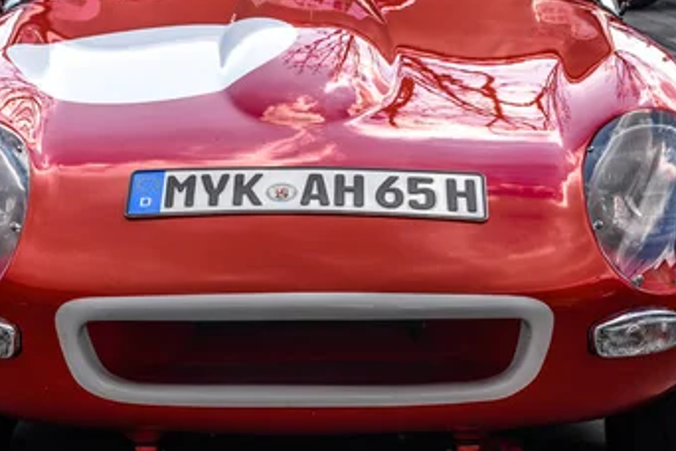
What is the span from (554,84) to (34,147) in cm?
101

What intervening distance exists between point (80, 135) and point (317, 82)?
0.47 m

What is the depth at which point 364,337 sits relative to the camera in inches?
145

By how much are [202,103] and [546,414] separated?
0.86 m

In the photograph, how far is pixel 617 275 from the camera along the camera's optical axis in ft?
11.9

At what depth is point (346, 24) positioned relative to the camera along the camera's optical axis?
4248 mm

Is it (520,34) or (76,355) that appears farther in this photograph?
(520,34)

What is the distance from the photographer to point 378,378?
3617 millimetres

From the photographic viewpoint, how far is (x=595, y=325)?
3595mm

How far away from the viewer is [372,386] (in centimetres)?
358

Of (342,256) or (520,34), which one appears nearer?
(342,256)

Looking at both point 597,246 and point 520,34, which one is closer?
point 597,246

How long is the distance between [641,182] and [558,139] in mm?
170

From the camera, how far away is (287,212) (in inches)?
140

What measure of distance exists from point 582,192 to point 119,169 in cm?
83

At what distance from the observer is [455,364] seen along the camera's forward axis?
11.9 ft

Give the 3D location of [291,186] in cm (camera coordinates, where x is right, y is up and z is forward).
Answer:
(-8, 7, 362)

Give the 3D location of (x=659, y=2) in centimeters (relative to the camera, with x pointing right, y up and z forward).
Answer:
(216, 150, 1390)

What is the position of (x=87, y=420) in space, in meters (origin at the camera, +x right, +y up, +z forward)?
(-0.44, -0.34, 3.61)

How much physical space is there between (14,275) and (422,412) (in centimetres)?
74

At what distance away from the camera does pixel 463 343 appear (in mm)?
3666
